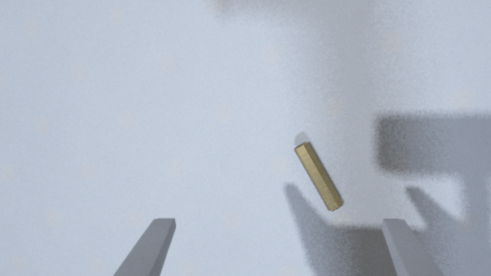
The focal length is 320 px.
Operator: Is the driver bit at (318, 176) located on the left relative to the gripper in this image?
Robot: No
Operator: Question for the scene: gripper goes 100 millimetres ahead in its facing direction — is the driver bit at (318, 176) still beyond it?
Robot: No
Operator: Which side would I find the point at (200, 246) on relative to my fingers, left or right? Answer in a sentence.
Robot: From the hand's current position, the point at (200, 246) is to the left.
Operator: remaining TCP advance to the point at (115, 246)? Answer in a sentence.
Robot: The forward distance from the fingertips along the tool axis to the point at (115, 246) is 8.1 centimetres.
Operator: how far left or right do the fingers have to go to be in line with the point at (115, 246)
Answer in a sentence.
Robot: Laterally, the point at (115, 246) lies away from the gripper tips by 11.5 centimetres to the left.
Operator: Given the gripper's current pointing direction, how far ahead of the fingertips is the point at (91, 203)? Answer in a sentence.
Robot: The approach-axis offset between the TCP and the point at (91, 203) is 9.6 centimetres.
